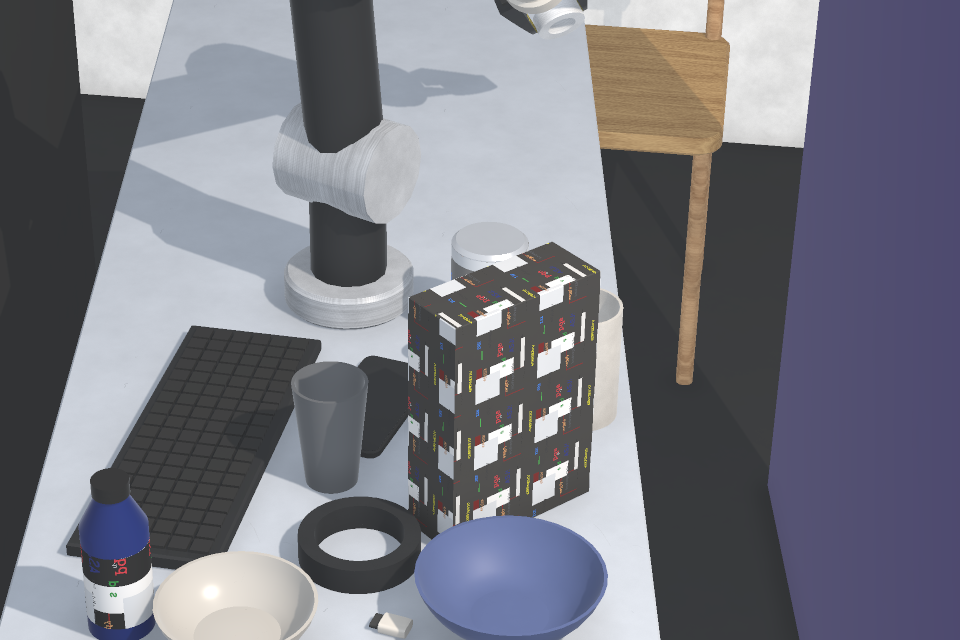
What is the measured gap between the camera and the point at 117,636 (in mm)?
1732

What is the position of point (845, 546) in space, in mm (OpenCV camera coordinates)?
(461, 286, 2750)

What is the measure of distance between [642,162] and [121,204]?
6.941ft

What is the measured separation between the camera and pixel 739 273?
13.033 feet

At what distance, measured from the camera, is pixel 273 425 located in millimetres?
1977

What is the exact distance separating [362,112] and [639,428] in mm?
1581

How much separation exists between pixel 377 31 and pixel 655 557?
0.955 m

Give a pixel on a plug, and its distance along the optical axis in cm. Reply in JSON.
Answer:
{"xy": [392, 624], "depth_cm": 174.8}

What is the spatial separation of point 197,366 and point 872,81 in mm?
978

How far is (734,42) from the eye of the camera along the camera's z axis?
4309 mm

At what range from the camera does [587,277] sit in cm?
179.7

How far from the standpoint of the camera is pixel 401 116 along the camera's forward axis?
8.371 ft

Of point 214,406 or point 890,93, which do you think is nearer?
point 214,406

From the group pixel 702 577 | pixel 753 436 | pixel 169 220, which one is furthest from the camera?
pixel 753 436

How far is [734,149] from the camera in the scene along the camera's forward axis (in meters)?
4.396

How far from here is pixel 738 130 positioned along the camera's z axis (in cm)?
440.7

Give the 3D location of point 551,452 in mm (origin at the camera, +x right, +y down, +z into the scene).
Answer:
(61, 113, 1865)

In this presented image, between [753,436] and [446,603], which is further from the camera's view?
[753,436]
